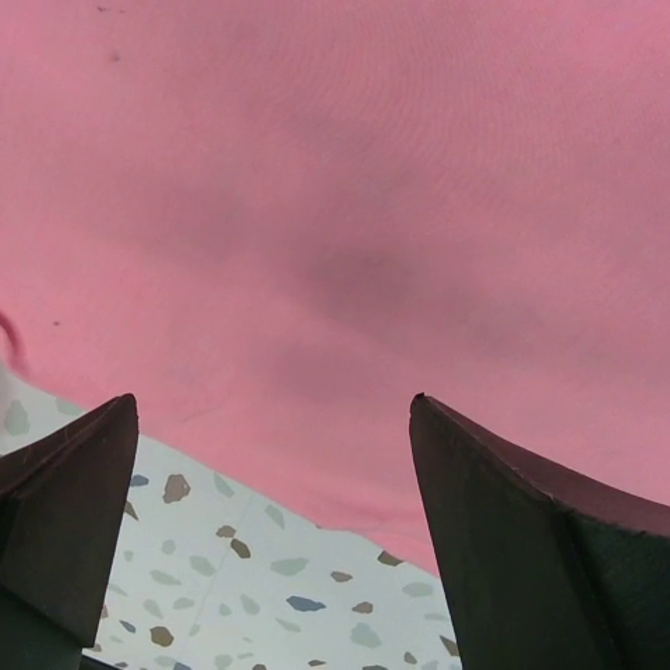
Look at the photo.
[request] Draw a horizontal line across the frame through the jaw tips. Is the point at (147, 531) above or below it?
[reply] Below
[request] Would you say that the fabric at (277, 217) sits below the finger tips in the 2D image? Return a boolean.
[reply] False
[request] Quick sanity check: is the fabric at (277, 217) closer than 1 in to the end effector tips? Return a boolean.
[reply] False
